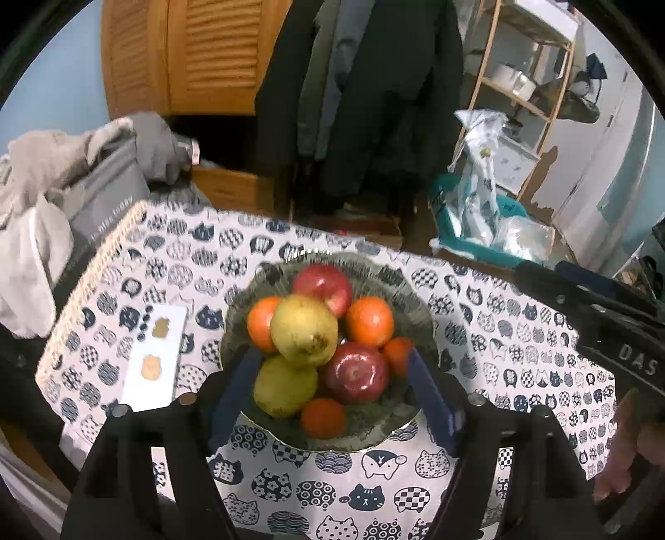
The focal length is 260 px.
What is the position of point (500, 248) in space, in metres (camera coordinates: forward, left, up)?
(0.537, -0.428, 0.080)

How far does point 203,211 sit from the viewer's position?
1.277 feet

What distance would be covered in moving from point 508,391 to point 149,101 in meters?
1.17

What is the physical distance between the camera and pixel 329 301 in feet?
0.95

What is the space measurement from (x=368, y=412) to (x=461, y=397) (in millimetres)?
217

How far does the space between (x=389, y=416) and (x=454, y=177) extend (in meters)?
0.64

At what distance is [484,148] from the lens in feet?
1.38

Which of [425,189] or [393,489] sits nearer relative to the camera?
[393,489]

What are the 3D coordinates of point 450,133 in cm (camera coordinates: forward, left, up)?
(46.7, -27.4, 33.7)

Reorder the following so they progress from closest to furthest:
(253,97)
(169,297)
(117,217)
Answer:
(169,297), (117,217), (253,97)

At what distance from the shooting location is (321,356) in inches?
8.41

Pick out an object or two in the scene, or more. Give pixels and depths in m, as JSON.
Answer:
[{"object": "piled fruit", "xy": [303, 327], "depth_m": 0.208}, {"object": "bowl", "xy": [366, 432], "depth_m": 0.249}, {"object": "white card", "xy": [153, 357], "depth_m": 0.253}]

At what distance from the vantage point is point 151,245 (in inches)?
13.36

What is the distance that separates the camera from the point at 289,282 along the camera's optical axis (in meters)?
0.34

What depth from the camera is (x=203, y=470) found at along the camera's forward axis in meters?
0.05

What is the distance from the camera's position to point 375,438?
21.3cm

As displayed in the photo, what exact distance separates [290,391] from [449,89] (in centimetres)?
63.5

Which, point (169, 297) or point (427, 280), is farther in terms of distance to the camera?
point (427, 280)
